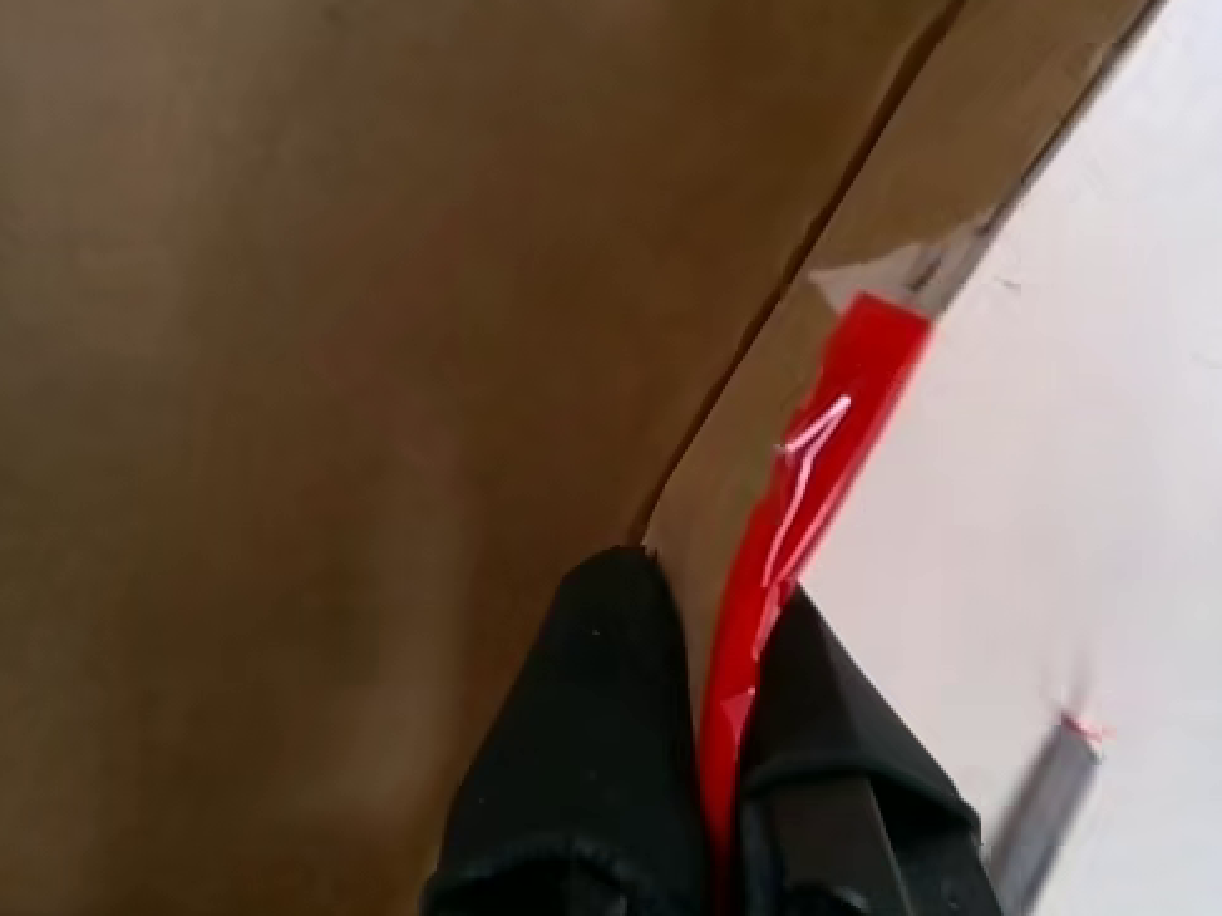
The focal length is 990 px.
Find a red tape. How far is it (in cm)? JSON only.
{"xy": [834, 422], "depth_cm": 6.3}
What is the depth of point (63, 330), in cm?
12.0
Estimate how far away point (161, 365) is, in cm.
12.2
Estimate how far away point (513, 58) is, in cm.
12.1
